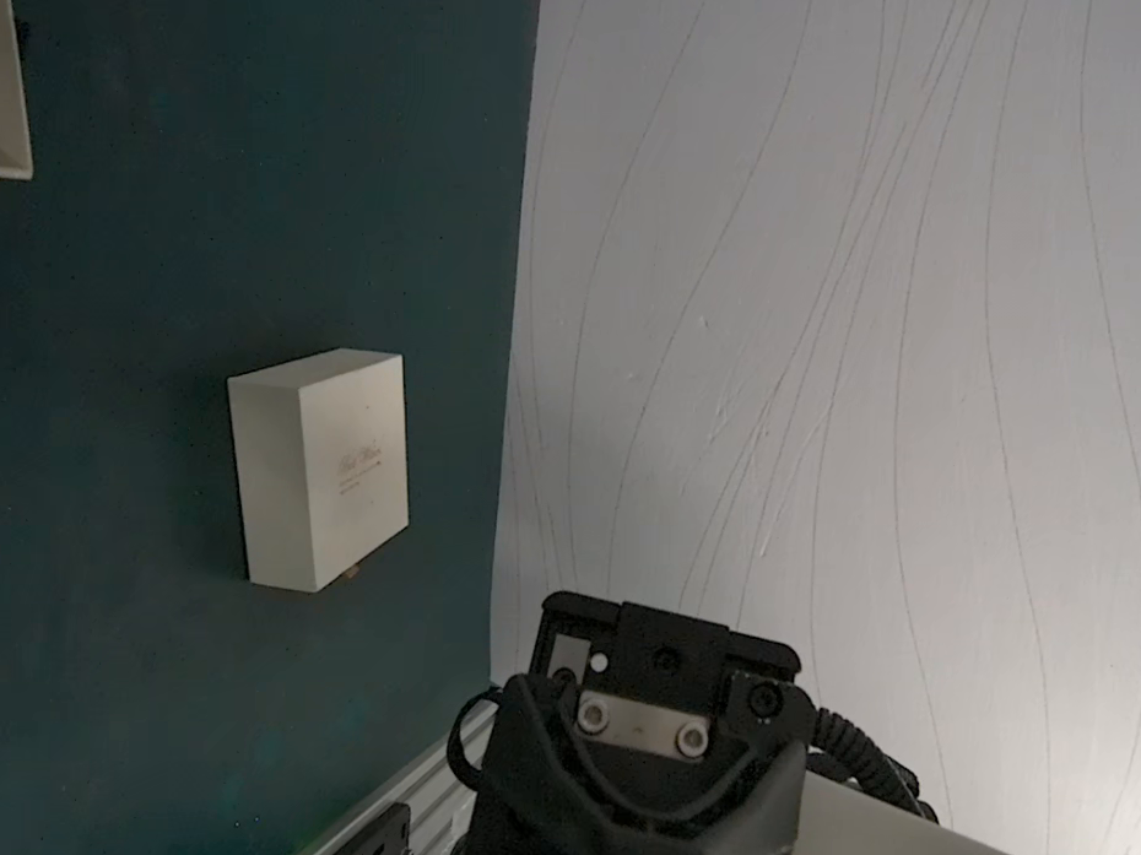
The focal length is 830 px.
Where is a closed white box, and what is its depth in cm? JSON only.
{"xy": [324, 470], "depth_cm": 37.4}
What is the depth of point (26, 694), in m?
0.280
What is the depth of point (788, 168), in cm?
67.8
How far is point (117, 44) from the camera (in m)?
0.283
